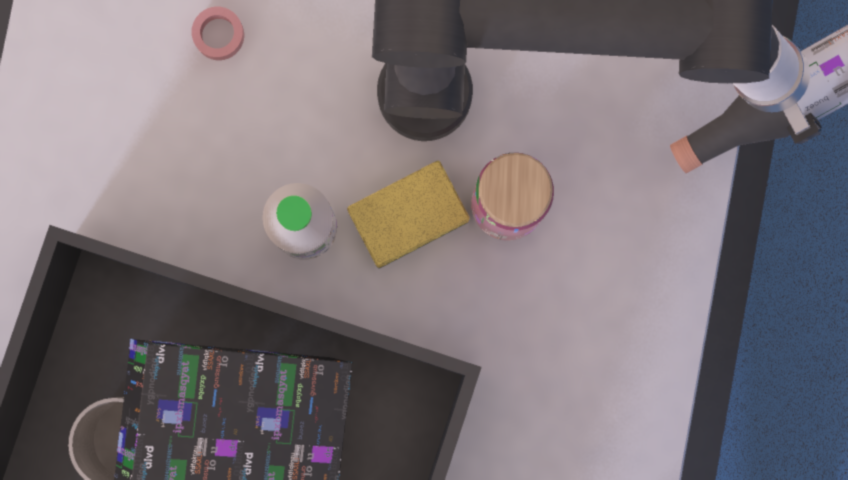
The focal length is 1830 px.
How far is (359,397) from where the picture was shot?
1712 millimetres

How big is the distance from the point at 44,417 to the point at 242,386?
0.804ft

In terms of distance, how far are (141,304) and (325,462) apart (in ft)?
0.820

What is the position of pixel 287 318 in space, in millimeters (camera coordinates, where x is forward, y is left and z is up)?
(1717, 128, -74)

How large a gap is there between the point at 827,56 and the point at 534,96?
29.1cm

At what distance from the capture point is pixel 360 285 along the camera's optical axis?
172.3cm

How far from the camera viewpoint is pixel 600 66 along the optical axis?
1739 millimetres

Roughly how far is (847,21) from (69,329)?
3.394 feet

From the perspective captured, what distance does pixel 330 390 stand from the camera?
1607 mm

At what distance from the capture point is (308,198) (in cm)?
159.7

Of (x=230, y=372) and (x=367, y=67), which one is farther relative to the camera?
(x=367, y=67)

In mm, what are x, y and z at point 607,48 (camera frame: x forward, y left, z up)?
(1347, -135, 141)

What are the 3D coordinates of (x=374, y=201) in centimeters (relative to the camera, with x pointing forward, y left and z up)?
(170.0, 4.6, 3.6)

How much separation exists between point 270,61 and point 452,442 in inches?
16.24

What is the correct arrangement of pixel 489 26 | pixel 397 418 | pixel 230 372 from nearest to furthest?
pixel 489 26 → pixel 230 372 → pixel 397 418

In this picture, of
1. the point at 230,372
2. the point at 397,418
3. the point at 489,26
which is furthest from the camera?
the point at 397,418

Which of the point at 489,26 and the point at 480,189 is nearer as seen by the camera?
the point at 489,26

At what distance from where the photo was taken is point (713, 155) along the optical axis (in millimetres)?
1633

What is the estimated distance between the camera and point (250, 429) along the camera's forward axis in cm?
157.7

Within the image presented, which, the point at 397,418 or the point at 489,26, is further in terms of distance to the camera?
the point at 397,418

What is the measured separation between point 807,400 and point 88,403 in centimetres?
80.8

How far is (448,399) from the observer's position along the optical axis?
5.618 ft

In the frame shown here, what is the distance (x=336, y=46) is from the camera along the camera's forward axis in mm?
1739
